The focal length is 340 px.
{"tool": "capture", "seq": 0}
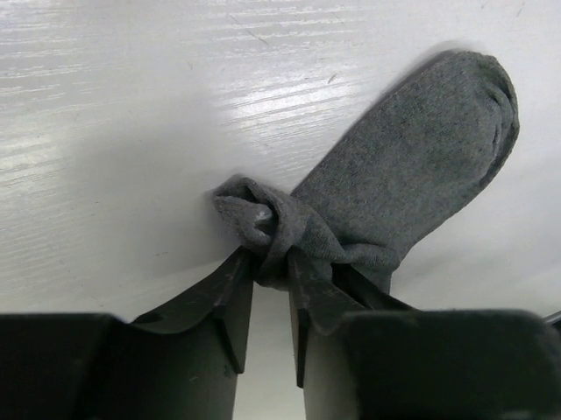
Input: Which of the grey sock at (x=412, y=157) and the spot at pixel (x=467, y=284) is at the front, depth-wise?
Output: grey sock at (x=412, y=157)
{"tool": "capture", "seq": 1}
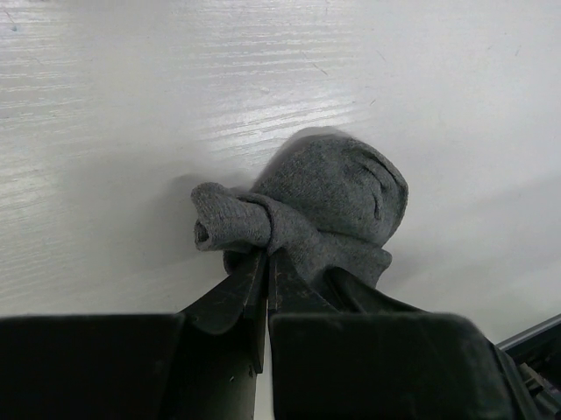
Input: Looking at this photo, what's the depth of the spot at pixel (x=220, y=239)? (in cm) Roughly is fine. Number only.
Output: 13
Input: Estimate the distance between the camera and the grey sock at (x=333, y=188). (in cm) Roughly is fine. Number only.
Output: 15
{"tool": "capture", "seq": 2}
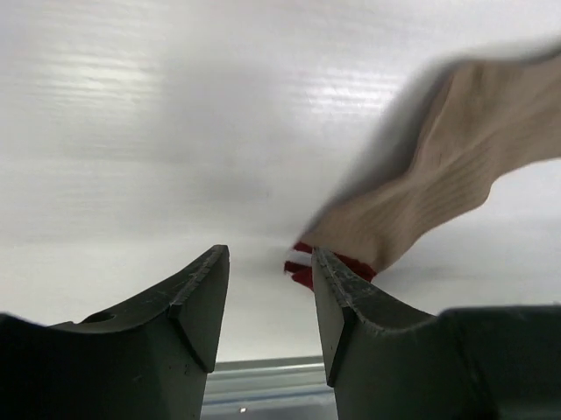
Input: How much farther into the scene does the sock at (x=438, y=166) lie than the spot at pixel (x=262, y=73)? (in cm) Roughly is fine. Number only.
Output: 5
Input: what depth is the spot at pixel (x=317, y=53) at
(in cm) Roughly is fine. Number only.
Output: 15
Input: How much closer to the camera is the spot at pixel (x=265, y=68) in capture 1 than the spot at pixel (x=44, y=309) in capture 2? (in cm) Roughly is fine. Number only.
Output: 10
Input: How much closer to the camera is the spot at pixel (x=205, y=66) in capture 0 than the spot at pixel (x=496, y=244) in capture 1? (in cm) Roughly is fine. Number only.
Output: 15
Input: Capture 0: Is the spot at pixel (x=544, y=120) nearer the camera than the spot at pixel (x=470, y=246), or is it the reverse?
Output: spot at pixel (x=544, y=120)
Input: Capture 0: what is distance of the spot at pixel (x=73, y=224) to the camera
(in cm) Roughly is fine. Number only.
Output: 12
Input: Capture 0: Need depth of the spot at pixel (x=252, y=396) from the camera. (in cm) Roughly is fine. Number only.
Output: 22
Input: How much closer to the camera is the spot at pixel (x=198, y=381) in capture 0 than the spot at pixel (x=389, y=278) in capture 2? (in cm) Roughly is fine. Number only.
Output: 19
